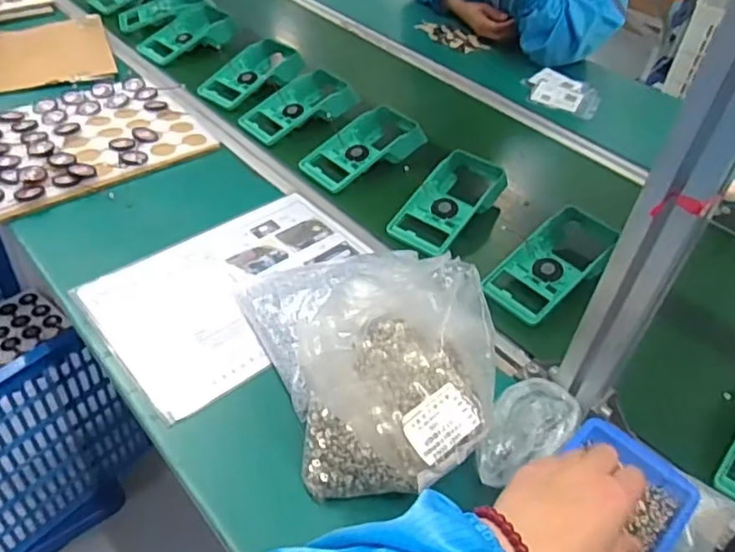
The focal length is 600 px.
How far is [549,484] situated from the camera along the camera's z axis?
1.323 ft

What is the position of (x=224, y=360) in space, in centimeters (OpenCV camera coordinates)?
(-14.2, 8.4, 59.4)

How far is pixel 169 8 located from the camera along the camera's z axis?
114.1 cm

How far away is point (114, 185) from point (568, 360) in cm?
59.1

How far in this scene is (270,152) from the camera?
33.70 inches

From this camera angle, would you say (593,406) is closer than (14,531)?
Yes

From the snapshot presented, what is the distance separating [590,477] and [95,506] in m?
0.979

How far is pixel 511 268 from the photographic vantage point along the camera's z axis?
692mm

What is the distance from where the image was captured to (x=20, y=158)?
0.783 meters

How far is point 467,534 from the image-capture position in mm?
334

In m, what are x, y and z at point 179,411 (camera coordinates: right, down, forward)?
(-0.172, 0.123, 0.545)

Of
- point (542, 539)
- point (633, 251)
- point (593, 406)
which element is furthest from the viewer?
point (593, 406)

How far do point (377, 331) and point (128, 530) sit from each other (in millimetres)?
841

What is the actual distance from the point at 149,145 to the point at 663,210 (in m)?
0.674

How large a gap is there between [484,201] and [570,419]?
341 millimetres

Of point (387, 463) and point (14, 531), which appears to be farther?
point (14, 531)

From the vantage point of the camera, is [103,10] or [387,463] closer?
[387,463]

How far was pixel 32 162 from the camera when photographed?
2.544ft

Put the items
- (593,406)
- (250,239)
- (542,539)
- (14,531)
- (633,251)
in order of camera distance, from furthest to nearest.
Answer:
(14,531) → (250,239) → (593,406) → (633,251) → (542,539)

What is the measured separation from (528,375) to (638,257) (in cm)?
19.9

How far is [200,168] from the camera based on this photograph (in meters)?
0.816

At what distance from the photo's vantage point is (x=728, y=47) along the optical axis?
1.100 feet

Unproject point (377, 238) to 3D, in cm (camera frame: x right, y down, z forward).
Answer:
(1.3, -4.6, 73.8)
